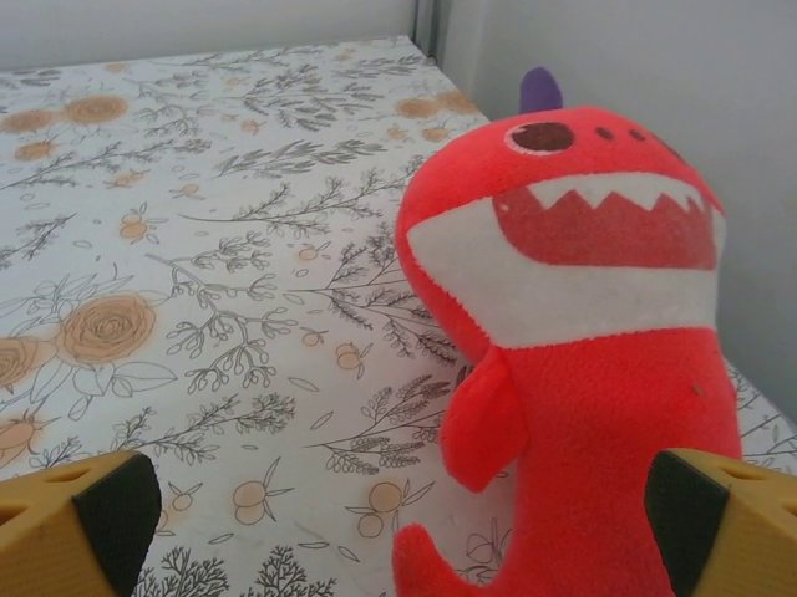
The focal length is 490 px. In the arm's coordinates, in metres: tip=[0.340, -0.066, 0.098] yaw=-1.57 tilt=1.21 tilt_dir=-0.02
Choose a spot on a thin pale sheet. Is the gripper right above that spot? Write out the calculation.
Thin pale sheet: at (212, 314)
Spot straight below the gripper: (394, 550)
Offset right in the image ≈ -0.083 m
Offset up in the image ≈ 0.109 m
Image right, in the arm's axes = (cos(yaw), sin(yaw)) = (cos(-1.57), sin(-1.57)) = (0.001, -1.000)
Image up, in the arm's axes = (-sin(yaw), cos(yaw)) = (1.000, 0.001)
Move = offset right × image right + offset up × image up = -0.083 × (0.001, -1.000) + 0.109 × (1.000, 0.001) = (0.109, 0.083) m
Goal = tip + move = (0.340, -0.066) + (0.109, 0.083) = (0.449, 0.017) m
Distance to move = √(0.109² + 0.083²) = 0.137 m
Lined up (within 0.02 m)? 0.137 ≥ 0.02, so no
